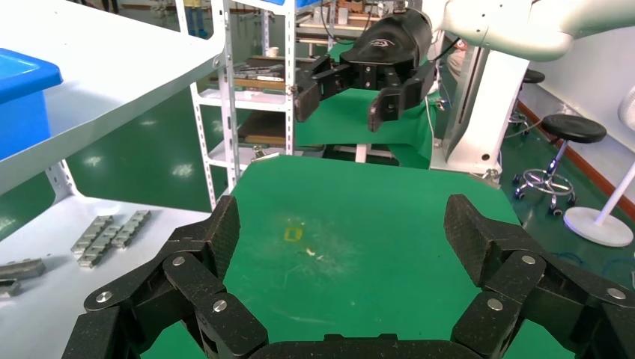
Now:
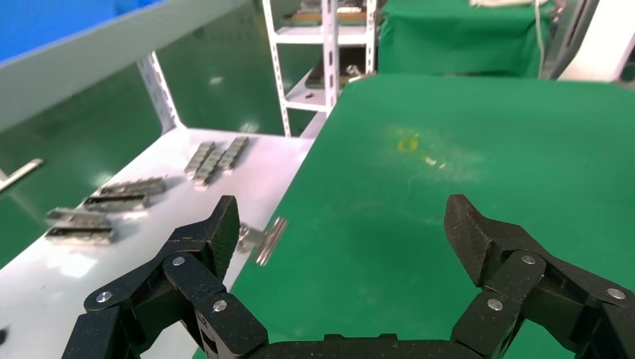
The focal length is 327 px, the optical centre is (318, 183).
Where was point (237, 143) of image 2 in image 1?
[136, 217]
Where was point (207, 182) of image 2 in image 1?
[95, 263]
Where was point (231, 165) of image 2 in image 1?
[126, 243]
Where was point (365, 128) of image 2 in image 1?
[258, 214]
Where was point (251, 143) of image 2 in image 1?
[152, 218]
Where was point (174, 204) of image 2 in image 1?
[50, 290]
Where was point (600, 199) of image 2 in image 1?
[443, 291]
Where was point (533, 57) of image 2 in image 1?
[426, 136]
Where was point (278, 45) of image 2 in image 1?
[201, 106]
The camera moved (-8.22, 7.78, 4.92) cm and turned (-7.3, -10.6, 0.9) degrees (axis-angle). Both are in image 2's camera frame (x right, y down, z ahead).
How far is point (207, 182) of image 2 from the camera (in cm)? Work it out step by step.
Same point in image 1: (95, 263)
Lens distortion: small
Without the rotation = (95, 263) rotated by (7.3, 10.6, -0.9) degrees = (179, 217)
Shift in y = 217 - 182 = 35 px
Pixels from centre = 217 - 183 = 34 px
Depth = (focal length × move down - pixels from centre × move ahead) / shift = (327 × 7.78 - 34 × 4.92) / 35 = (2544.06 - 167.28) / 35 = 2376.78 / 35 = 67.9 cm
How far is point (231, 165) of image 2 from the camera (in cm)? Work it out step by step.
Same point in image 1: (126, 243)
Lens distortion: small
Without the rotation = (126, 243) rotated by (7.3, 10.6, -0.9) degrees = (203, 200)
Shift in y = 200 - 165 = 35 px
Pixels from centre = 200 - 183 = 17 px
Depth = (focal length × move down - pixels from centre × move ahead) / shift = (327 × 7.78 - 17 × 4.92) / 35 = (2544.06 - 83.64) / 35 = 2460.42 / 35 = 70.3 cm
